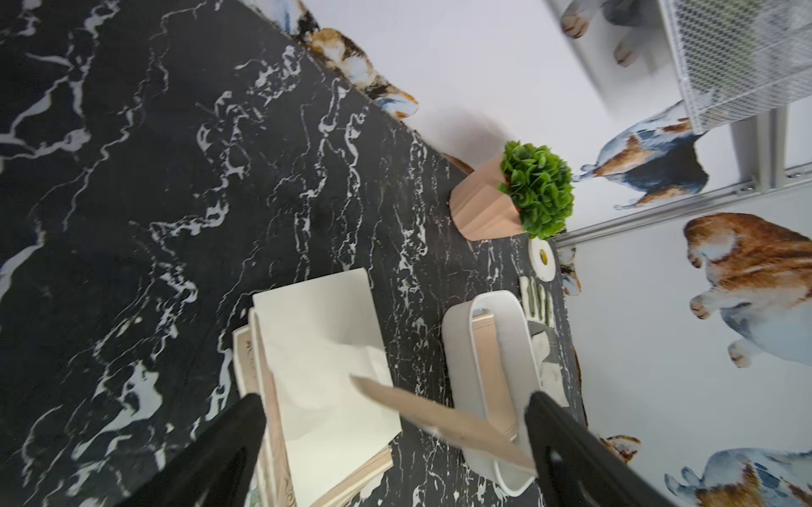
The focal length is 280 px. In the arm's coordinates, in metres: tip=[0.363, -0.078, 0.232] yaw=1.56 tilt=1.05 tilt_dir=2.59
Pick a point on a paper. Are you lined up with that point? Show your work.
Paper: pixel (319, 330)
Spot straight below the gripper: (231, 383)
Gap right in the picture ≈ 0.072 m
Gap up in the picture ≈ 0.047 m
Picture right, in the arm's axes = (cos(yaw), sin(yaw)) = (cos(1.56), sin(1.56)) = (0.011, 1.000)
Picture up, in the arm's axes = (-sin(yaw), cos(yaw)) = (-1.000, 0.011)
Move = gap right × picture right + gap up × picture up = 0.072 × (0.011, 1.000) + 0.047 × (-1.000, 0.011) = (-0.046, 0.073) m
Target = tip + move = (0.363, -0.078) + (-0.046, 0.073) = (0.317, -0.005) m
Distance to move = √((-0.046)² + 0.073²) = 0.086 m
Lined up (within 0.02 m)? 0.086 ≥ 0.02, so no
